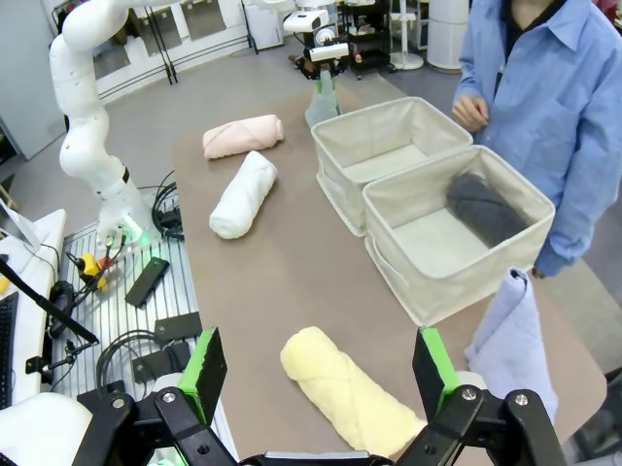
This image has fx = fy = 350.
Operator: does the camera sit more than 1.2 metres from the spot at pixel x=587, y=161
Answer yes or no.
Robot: no
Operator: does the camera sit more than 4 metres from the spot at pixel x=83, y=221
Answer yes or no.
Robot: no
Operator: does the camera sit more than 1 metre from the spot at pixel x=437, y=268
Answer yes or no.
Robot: no
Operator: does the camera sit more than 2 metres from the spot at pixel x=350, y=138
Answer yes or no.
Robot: no
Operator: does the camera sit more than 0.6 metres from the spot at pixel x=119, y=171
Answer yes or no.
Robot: yes
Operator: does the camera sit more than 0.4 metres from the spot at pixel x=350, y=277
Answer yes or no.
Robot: yes
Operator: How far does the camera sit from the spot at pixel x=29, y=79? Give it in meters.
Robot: 2.66 metres
